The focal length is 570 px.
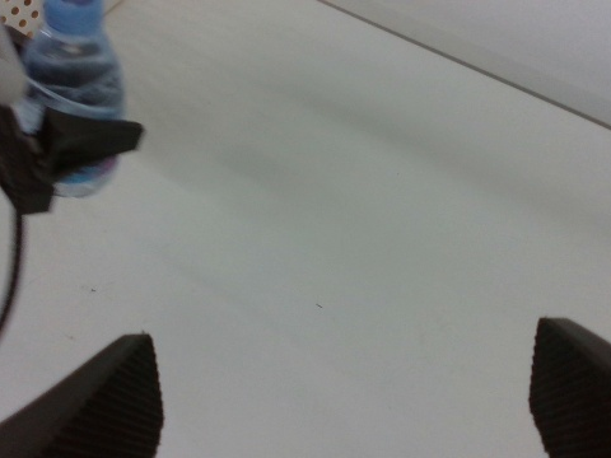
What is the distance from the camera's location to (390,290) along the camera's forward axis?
482 millimetres

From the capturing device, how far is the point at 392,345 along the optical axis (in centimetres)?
45.9

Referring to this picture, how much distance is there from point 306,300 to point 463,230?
0.154 m

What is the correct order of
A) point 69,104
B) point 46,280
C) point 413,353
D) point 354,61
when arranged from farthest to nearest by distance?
point 354,61, point 46,280, point 413,353, point 69,104

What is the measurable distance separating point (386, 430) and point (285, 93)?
0.337 meters

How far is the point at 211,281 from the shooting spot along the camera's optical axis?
0.489 m

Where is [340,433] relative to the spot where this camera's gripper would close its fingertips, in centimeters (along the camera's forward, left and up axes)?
(30.9, -1.7, -11.9)

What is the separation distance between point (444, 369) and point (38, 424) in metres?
0.403

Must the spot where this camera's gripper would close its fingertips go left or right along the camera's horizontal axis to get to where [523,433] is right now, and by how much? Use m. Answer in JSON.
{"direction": "right", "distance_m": 0.152}

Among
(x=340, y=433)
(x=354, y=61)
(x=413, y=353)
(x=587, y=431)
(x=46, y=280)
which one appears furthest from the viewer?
(x=354, y=61)

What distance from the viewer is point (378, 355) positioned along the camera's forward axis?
455 millimetres

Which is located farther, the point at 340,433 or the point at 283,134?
the point at 283,134

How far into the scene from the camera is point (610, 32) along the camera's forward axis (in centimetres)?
54.6

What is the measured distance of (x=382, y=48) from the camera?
614 mm

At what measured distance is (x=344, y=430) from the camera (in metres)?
0.428

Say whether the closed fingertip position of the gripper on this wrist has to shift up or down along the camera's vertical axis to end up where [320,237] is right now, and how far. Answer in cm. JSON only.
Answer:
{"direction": "up", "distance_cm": 2.5}

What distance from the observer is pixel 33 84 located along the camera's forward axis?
32.9 cm

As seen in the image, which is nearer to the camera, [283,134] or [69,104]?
[69,104]

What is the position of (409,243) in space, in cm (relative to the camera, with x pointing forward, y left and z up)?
(50.2, -9.1, -1.3)

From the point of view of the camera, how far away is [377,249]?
50.0 centimetres

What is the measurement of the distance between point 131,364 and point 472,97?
0.538m

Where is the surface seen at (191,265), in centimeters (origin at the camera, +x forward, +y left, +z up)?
(49.7, 9.8, -3.1)

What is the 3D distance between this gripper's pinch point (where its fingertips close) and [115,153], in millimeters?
274

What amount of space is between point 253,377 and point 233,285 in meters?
0.080

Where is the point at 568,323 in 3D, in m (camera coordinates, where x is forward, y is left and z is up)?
(0.112, -0.052, -0.019)

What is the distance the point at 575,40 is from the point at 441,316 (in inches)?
12.61

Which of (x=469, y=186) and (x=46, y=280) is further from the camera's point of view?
(x=469, y=186)
